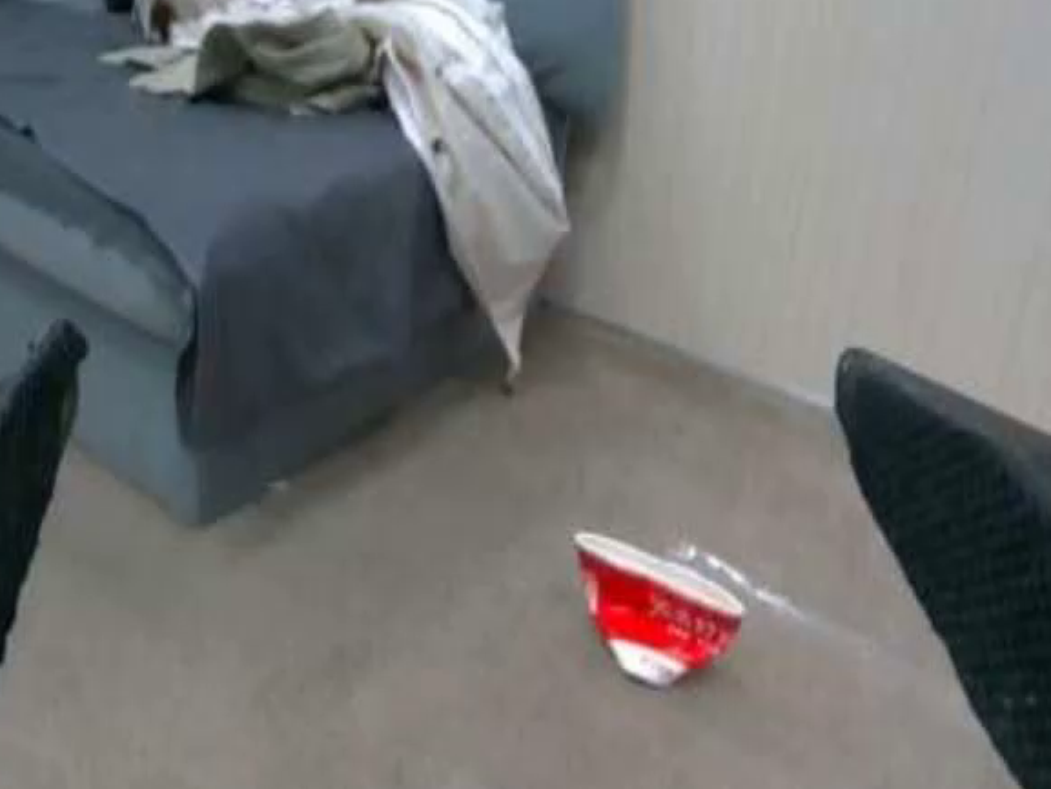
length estimate for the crushed cup near column 656, row 605 ... 13 centimetres.
